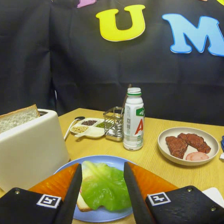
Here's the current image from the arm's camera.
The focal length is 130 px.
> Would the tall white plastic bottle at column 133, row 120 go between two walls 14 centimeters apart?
Yes.
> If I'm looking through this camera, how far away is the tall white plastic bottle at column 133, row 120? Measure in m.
0.347
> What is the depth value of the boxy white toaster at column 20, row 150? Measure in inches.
7.7
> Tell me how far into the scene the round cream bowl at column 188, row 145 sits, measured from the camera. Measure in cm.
33.1
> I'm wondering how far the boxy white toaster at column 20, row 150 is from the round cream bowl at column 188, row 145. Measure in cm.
44.2
